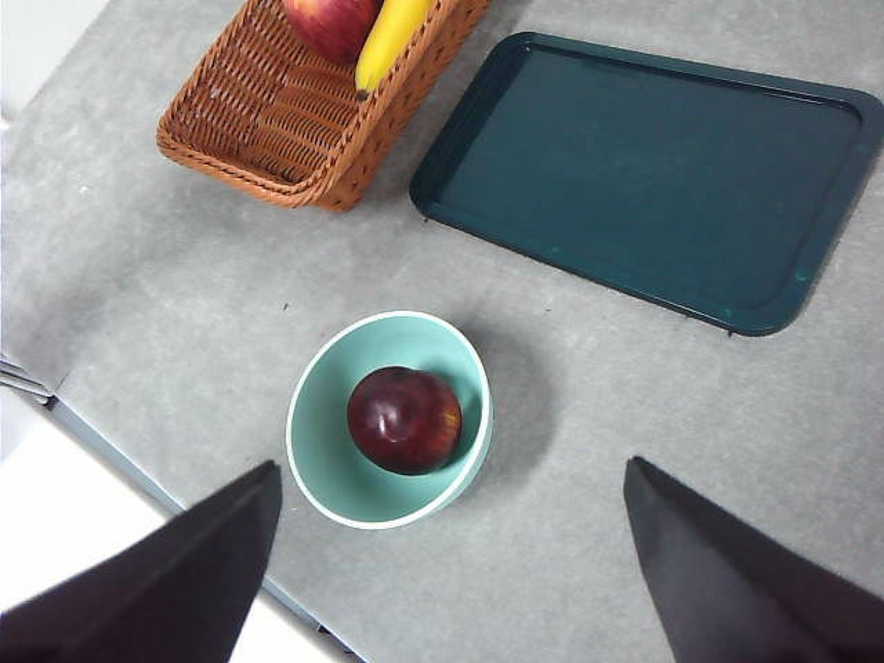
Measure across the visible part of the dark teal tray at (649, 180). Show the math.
Physical size ~ 26.9 cm
Edges: (467, 90), (842, 228)
Size in the image = sqrt((842 - 467)**2 + (228 - 90)**2) = 400 px
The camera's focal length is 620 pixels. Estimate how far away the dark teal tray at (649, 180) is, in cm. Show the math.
Distance from the camera = focal length * physical size / size in the image = 620 * 26.9 / 400 = 41.7 cm
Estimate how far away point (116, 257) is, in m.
0.551
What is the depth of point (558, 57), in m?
0.453
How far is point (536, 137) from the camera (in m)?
0.434
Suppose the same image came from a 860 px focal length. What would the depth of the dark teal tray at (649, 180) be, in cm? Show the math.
Distance from the camera = focal length * physical size / size in the image = 860 * 26.9 / 400 = 57.8 cm
